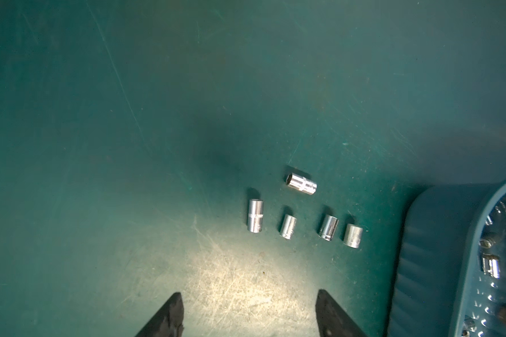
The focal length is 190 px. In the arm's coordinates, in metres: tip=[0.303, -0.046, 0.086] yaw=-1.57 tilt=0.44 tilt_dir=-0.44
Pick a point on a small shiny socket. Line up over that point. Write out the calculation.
Small shiny socket: at (255, 203)
Where the gripper would land: (234, 232)
Offset right in the picture ≈ 0.017 m
Offset up in the picture ≈ 0.026 m
Picture right, in the arm's axes = (cos(yaw), sin(yaw)) = (cos(-1.57), sin(-1.57)) = (0.001, -1.000)
Picture up, in the arm's axes = (-sin(yaw), cos(yaw)) = (1.000, 0.001)
Move = offset right * picture right + offset up * picture up = 0.017 * (0.001, -1.000) + 0.026 * (1.000, 0.001) = (0.026, -0.017) m
New position = tip + move = (0.303, -0.046) + (0.026, -0.017) = (0.329, -0.063) m
Distance to move = sqrt(0.026^2 + (-0.017)^2) = 0.031 m
Already lined up (within 0.02 m)? 0.031 >= 0.02, so no
